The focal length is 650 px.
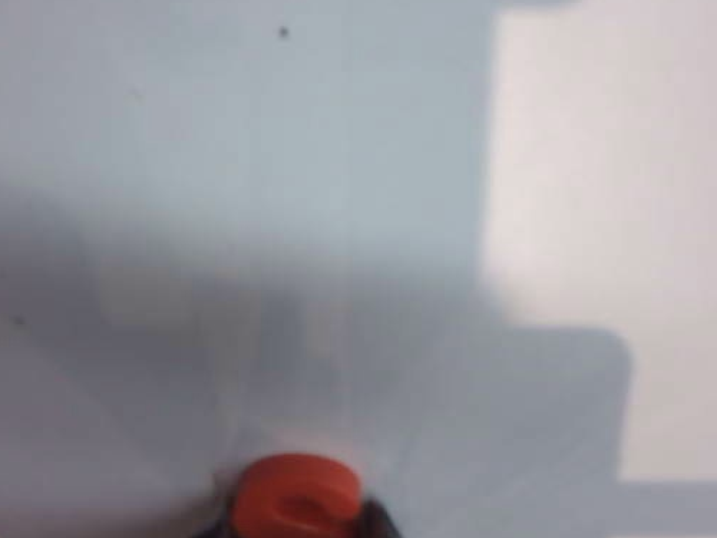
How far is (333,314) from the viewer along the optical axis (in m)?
0.090

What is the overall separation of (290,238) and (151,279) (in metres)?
0.020

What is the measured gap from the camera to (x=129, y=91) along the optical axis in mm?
80

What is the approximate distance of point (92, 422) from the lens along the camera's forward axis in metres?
0.096

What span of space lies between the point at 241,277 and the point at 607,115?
0.051 m

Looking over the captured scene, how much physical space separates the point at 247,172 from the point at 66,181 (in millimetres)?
23

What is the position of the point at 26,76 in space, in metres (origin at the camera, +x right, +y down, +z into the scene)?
(-0.040, -0.023, 0.079)

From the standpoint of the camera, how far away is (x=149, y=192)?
8.4cm

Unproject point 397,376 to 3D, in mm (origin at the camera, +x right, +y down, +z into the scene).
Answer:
(6, 15, 94)

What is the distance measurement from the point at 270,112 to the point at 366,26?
0.051 feet

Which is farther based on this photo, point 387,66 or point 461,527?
point 461,527

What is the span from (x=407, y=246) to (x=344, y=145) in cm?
1.6

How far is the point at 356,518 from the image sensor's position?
9.6cm

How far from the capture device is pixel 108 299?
0.293ft

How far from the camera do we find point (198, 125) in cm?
8.1

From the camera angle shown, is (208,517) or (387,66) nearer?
(387,66)

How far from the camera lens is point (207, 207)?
3.34 inches

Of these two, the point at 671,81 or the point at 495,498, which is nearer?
the point at 671,81

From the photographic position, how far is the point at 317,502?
0.307ft

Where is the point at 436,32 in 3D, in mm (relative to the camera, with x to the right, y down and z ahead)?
(9, -28, 77)
